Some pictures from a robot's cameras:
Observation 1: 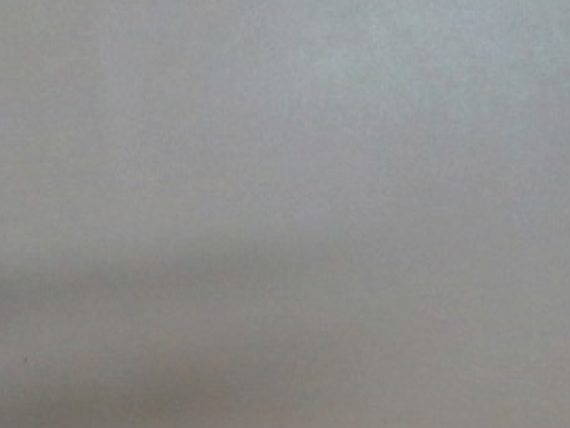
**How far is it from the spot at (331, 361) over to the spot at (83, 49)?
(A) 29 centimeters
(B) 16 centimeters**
(A) 29 centimeters

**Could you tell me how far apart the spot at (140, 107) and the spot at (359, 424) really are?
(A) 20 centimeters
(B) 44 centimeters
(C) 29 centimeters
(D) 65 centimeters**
(C) 29 centimeters

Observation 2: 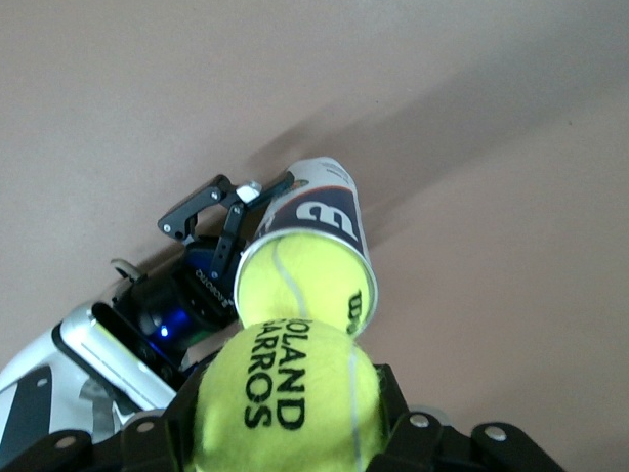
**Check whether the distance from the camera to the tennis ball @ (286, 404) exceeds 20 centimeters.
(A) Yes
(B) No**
(B) No

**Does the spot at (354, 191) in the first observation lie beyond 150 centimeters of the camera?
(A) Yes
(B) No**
(B) No

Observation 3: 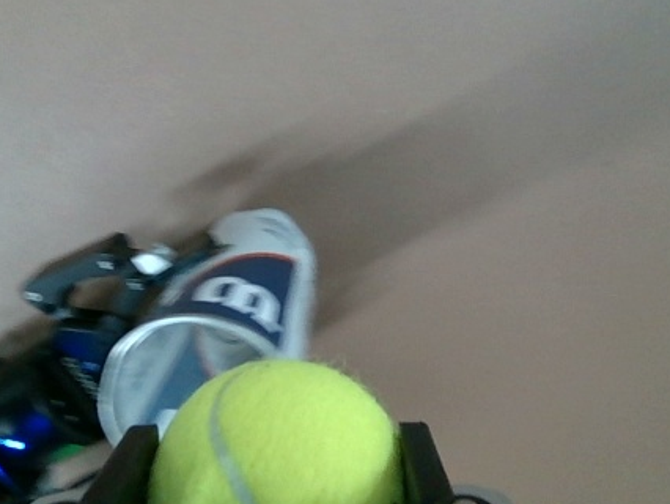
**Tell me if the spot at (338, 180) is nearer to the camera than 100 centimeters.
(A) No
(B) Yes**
(B) Yes

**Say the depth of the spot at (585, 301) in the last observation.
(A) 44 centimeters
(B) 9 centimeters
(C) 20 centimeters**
(A) 44 centimeters

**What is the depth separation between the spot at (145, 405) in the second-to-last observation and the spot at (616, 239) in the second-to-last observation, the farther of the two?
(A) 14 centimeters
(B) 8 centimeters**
(A) 14 centimeters

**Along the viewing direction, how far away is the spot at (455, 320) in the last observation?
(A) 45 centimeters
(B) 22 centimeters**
(A) 45 centimeters

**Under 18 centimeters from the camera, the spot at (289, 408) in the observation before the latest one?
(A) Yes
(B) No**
(A) Yes

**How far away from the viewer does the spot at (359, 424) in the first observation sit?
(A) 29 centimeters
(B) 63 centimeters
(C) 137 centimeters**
(B) 63 centimeters

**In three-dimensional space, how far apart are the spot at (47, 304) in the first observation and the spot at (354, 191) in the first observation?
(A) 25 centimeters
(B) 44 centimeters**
(A) 25 centimeters

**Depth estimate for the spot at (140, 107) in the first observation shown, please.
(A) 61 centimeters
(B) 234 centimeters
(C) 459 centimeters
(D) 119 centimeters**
(A) 61 centimeters

